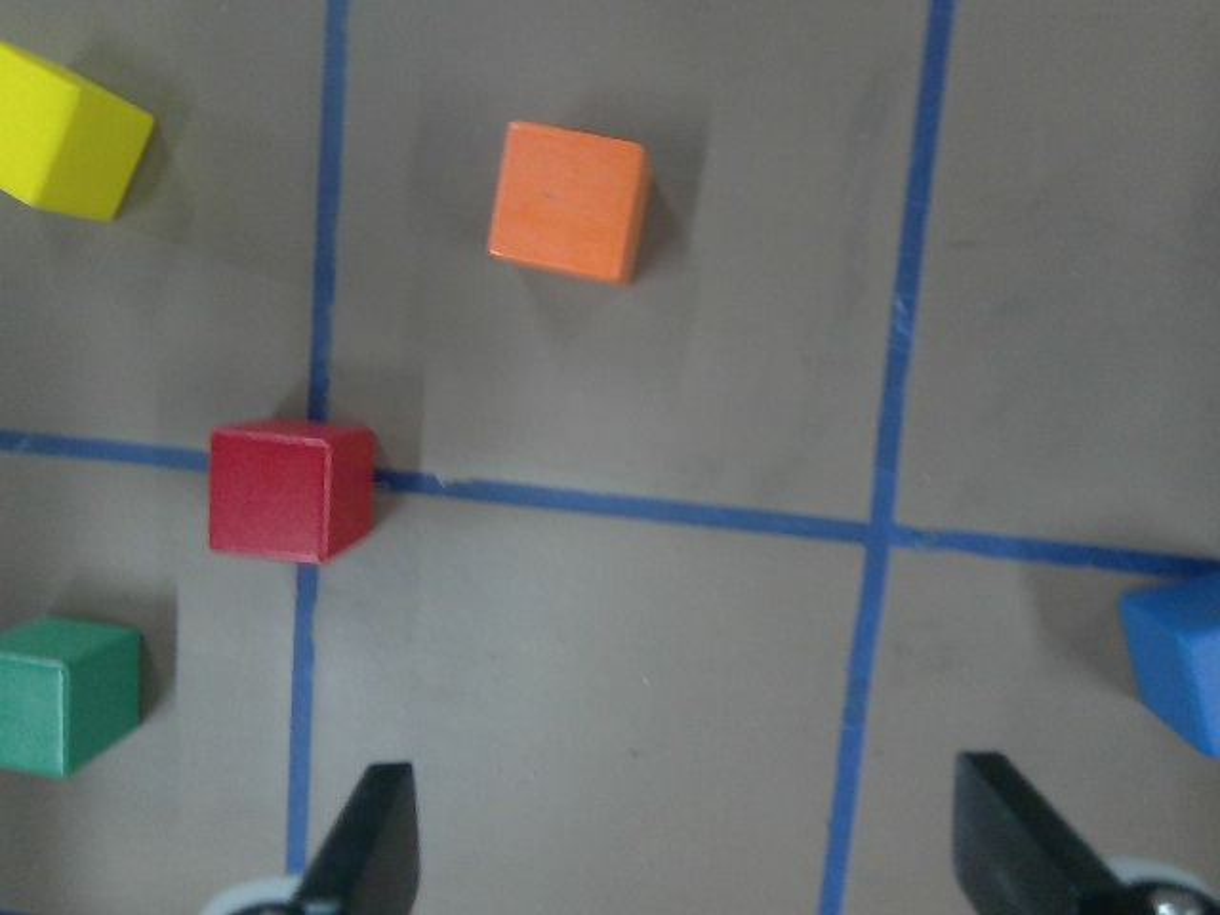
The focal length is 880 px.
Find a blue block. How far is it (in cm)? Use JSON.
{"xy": [1171, 624], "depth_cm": 32.7}
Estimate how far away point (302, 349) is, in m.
0.385
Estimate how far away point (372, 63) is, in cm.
36.6
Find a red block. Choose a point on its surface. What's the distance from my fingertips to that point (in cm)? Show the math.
Where the fingertips would meet: pixel (681, 782), depth ≈ 16.0 cm
Red block: pixel (290, 481), depth ≈ 34.1 cm
Ahead = object depth - fingertip depth = 34.1 - 16.0 = 18.1 cm
Right of the fingertips ≈ -13.9 cm
Down from the fingertips ≈ -4.8 cm
Distance = √(ahead² + right² + down²) = √(18.1² + (-13.9)² + (-4.8)²) = 23.3 cm
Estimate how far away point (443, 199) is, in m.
0.371
